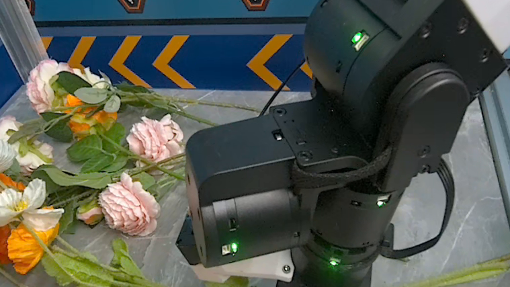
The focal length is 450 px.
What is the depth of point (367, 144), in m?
0.216
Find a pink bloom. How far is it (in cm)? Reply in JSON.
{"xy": [131, 210], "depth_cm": 48.4}
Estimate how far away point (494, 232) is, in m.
0.462
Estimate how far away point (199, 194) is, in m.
0.220
